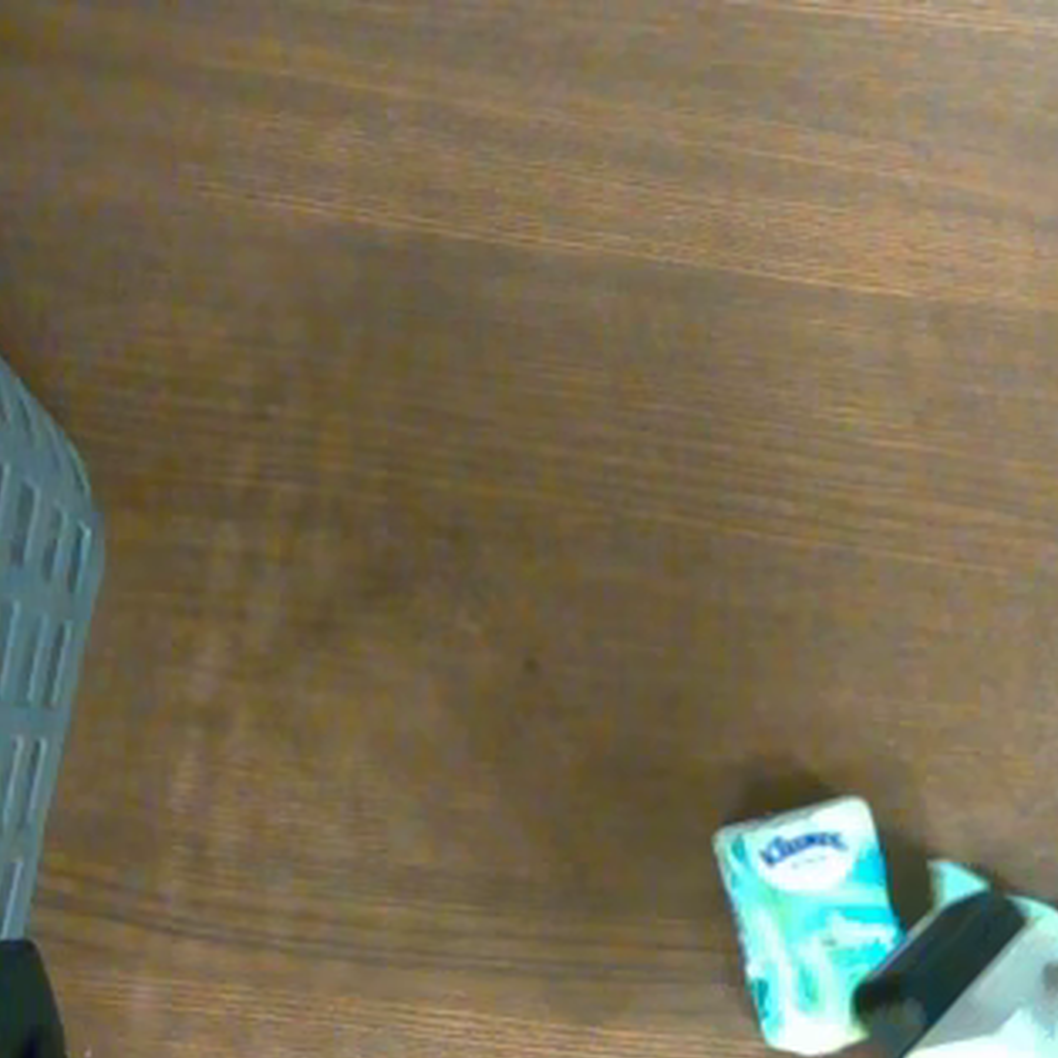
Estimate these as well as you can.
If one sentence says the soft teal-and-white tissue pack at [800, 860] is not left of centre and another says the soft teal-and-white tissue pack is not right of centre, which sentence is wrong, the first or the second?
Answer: the second
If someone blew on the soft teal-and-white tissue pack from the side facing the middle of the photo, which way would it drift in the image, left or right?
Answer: right
